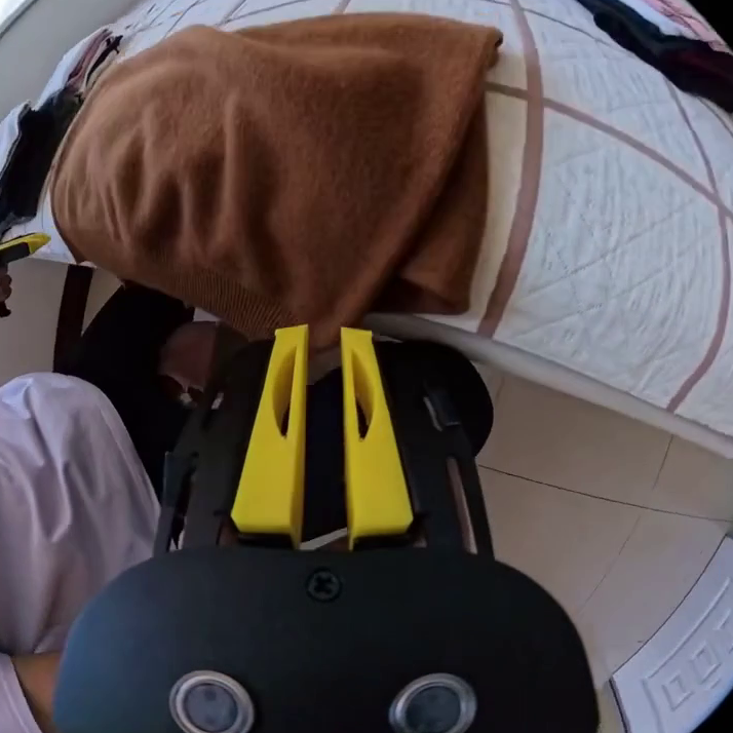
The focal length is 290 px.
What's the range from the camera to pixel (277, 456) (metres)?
I'd estimate 0.070 m.
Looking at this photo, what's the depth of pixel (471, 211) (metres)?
It's 0.148 m away.
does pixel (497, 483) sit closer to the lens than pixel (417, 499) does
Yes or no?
No.
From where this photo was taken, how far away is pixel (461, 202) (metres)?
Depth: 0.147 m.
